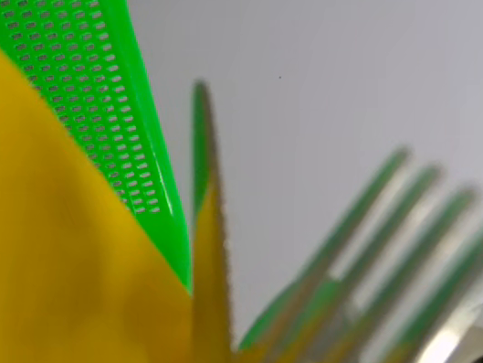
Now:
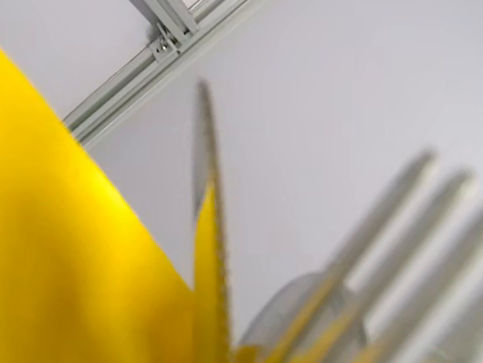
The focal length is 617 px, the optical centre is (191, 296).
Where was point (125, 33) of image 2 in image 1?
out of view
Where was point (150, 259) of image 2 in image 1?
moved
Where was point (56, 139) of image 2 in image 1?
moved
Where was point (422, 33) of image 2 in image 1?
out of view
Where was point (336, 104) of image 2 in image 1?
out of view
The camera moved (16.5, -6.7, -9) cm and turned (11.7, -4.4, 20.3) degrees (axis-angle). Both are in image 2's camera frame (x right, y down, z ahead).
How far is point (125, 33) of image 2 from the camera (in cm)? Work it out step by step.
In image 1: out of view, so can't triangulate
Estimated depth ≈ 76.7 cm
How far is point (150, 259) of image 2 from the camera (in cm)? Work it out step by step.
In image 1: it moved, so can't triangulate
Estimated depth ≈ 9.2 cm
